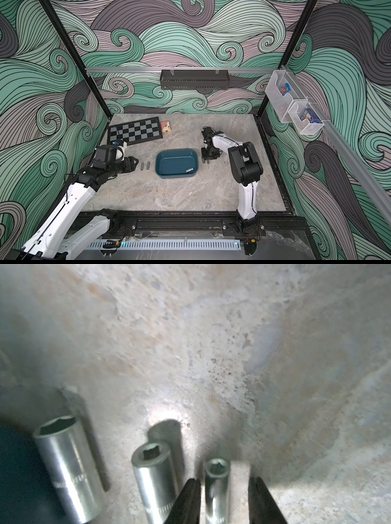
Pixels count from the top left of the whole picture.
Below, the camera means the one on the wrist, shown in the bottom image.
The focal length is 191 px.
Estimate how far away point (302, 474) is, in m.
0.093
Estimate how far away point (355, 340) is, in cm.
7.2
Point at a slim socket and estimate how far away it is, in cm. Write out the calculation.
Pixel: (217, 503)
Edge pixels: (205, 504), (229, 504)
Size in pixels = 229 − 205 = 24 px
Real size ≈ 1.1 cm
Depth = focal length × real size ÷ size in pixels = 191 × 1.1 ÷ 24 = 8.8 cm
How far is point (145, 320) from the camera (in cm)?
7.3
